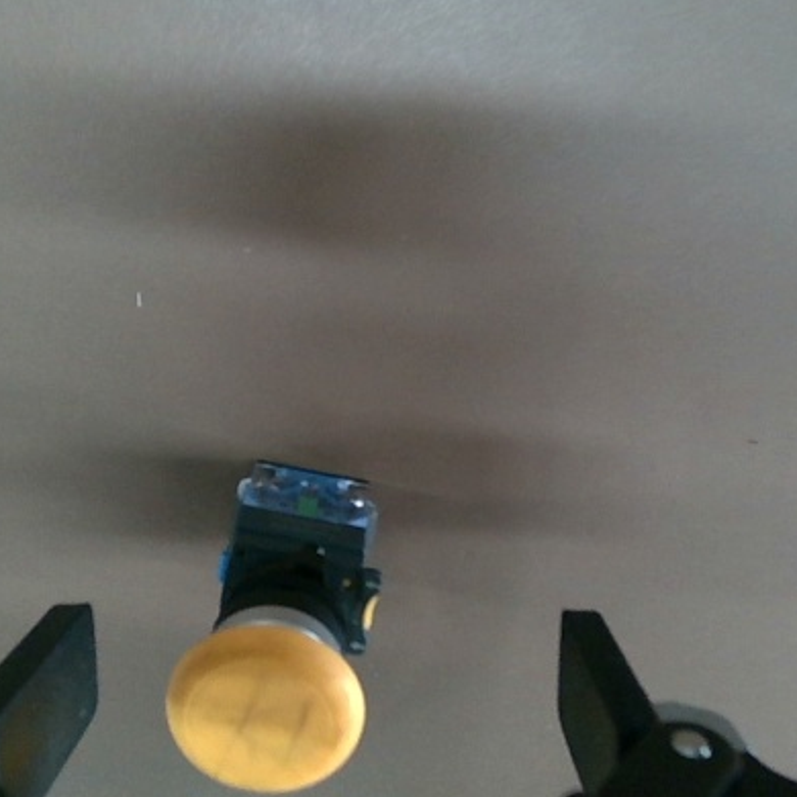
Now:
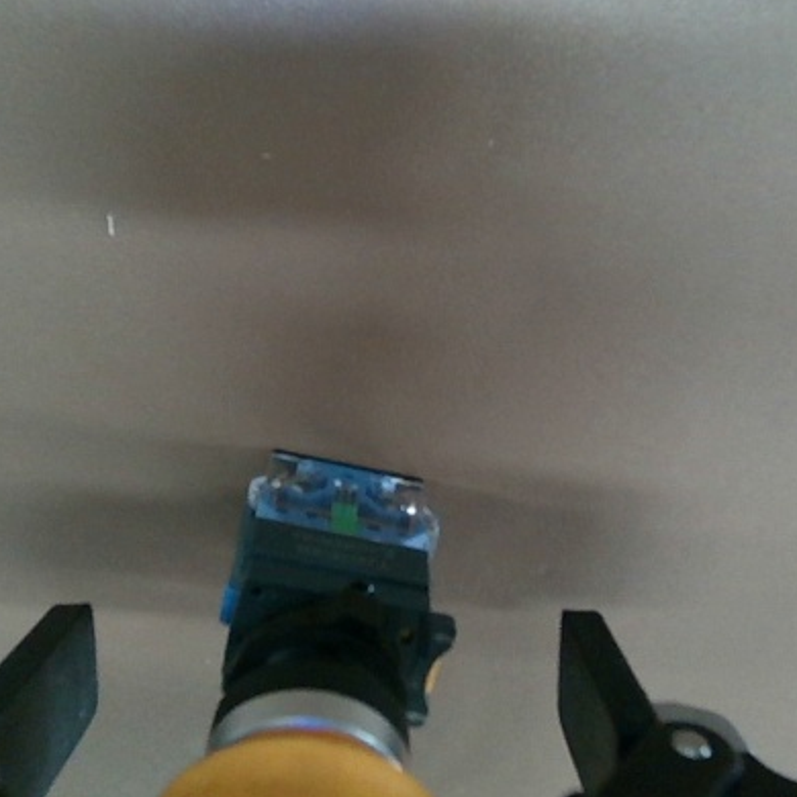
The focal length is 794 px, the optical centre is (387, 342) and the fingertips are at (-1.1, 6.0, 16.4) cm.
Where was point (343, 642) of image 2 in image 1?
[303, 585]
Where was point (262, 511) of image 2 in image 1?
[247, 501]
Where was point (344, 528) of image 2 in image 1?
[306, 512]
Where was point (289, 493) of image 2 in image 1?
[267, 490]
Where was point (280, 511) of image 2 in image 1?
[260, 502]
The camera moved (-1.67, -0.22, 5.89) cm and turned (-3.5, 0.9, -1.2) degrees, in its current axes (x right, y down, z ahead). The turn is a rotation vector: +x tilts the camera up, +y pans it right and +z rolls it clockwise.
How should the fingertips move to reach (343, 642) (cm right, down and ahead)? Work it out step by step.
Match in image 1: (303, 585)
Lens distortion: small
Corrected for the turn = (303, 585) rotated by (3.5, -0.9, 1.2) degrees = (287, 531)
Shift in y = 531 − 642 = -111 px
Pixels from centre = 531 − 342 = 189 px
Depth = (focal length × move down − pixels from centre × move ahead) / shift = (794 × (-0.22) − 189 × 5.89) / (-111) = (-174.68 − 1113.21) / (-111) = -1287.89 / (-111) = 11.6 cm
Right of the camera = (x − centre x) × depth / focal length = (343 − 387) × 11.6 / 794 = -0.6 cm
Down from the camera = (y − centre y) × depth / focal length = (642 − 342) × 11.6 / 794 = 4.4 cm
From the fingertips = (right, down, depth) − fingertips = (-0.6, 4.4, 11.6) − (-1.1, 6.0, 16.4) = (0.5, -1.6, -4.8) cm
Between the fingers? no
